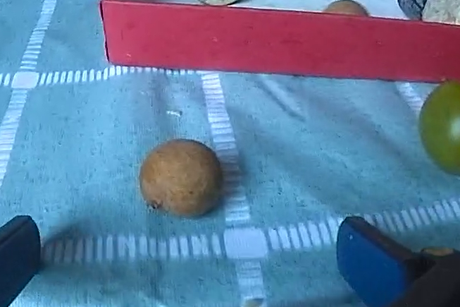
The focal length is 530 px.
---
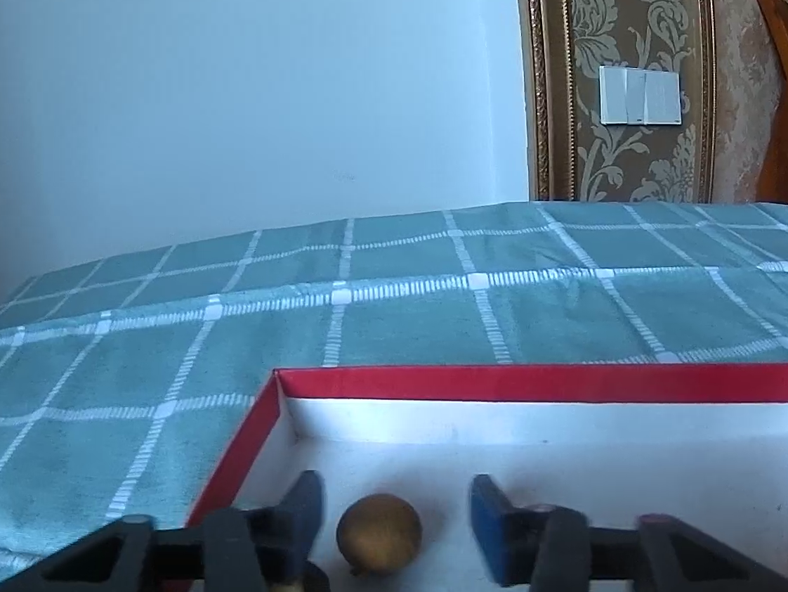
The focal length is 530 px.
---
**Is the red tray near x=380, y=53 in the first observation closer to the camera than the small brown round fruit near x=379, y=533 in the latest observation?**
No

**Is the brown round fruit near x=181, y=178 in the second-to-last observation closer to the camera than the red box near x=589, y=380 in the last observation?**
Yes

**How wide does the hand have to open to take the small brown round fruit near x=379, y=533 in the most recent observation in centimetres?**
2.7 centimetres

